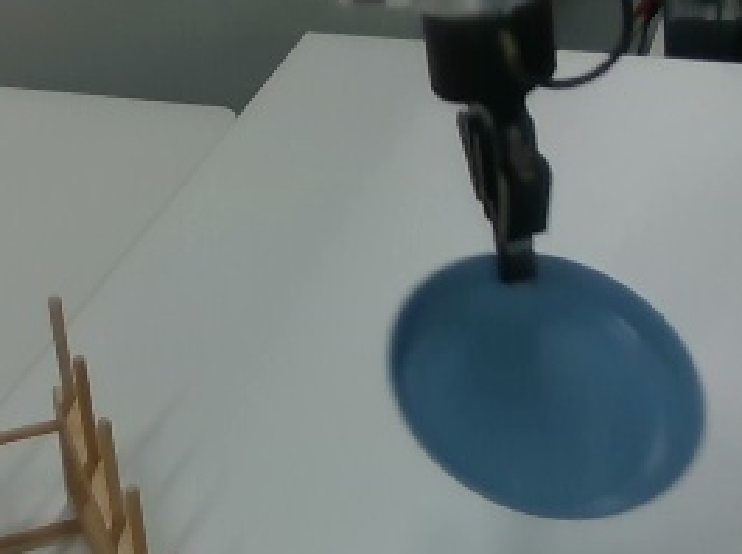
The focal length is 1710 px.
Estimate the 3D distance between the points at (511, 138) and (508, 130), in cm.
0.5
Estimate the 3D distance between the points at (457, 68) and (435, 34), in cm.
2.4
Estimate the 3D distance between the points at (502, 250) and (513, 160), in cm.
8.2
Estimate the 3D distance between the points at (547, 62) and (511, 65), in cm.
2.6
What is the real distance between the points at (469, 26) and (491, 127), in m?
0.061
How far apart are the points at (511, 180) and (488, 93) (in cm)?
5.2
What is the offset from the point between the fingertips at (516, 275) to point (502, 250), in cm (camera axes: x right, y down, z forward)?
-1.3, -1.3, -2.0
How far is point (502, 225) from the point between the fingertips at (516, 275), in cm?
6.2
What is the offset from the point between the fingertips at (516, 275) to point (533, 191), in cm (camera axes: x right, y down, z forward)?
-0.7, -3.8, -8.9
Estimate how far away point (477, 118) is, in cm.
104.0
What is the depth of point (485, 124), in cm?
102.0
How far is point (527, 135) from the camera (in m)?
0.996
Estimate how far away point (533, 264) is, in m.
1.073
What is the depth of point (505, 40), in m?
0.975
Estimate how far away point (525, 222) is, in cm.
103.2
